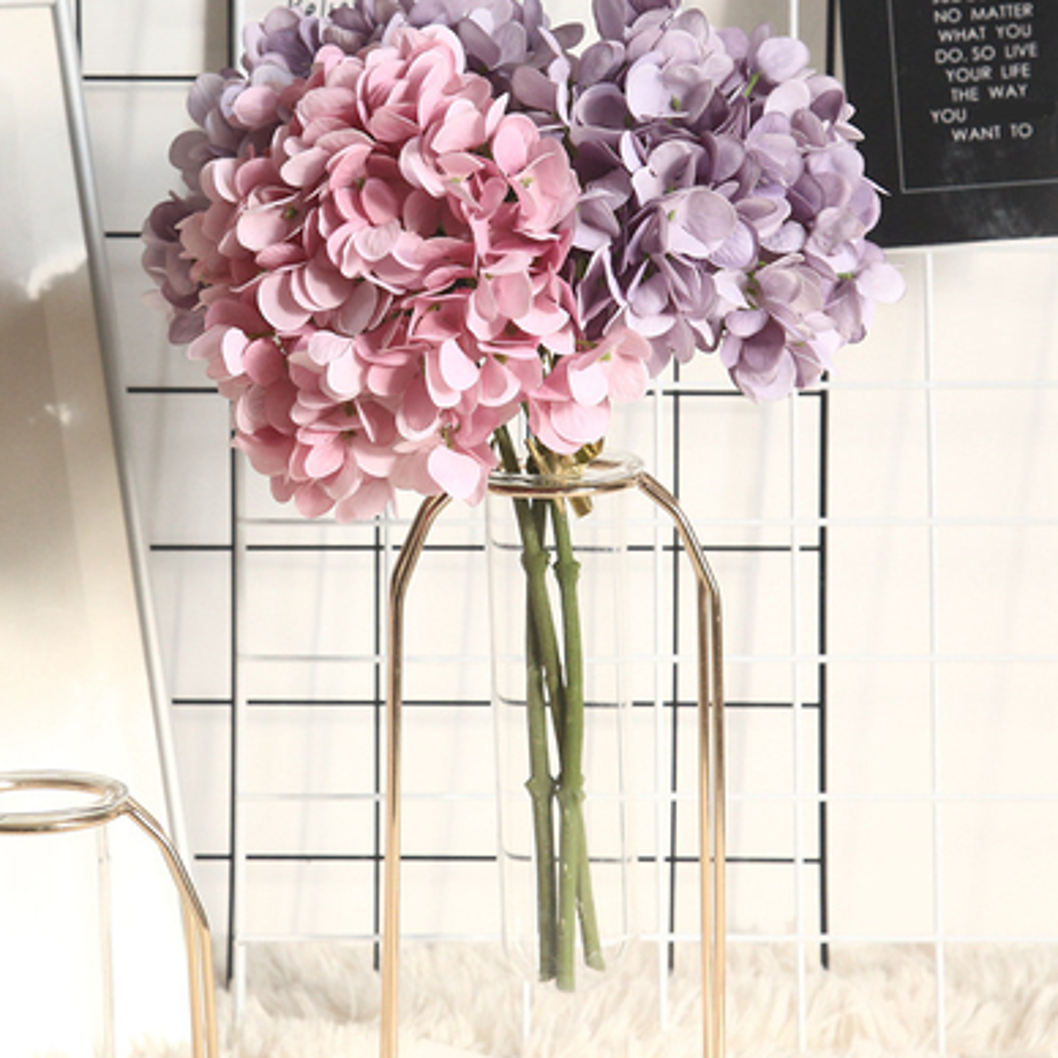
Roughly how far is the artificial flower bouquet seen at (505, 235) from the green flower stem seen at (568, 740) in the actual scene in centimetres? Round it.

17 centimeters

Quick one: depth of the clear glass cylinder seen at (563, 715) in centimetres? Round it.

64 centimeters

For the log: distance between the spot at pixel (778, 767) and the clear glass cylinder seen at (563, 715) in centimetres? Round it.

23 centimeters

Now determine: the artificial flower bouquet seen at (505, 235) or the spot at pixel (813, 456), which is farther from the camera?

The spot at pixel (813, 456)

how far the spot at pixel (813, 456) from the spot at pixel (1051, 467)
(in centimetres) Round it.

10 centimeters

From the camera, how far is the green flower stem seen at (568, 740) in centimetres? Round it.

64 centimeters

please estimate depth for the spot at pixel (778, 767)
(in centimetres) Round it.

84 centimeters

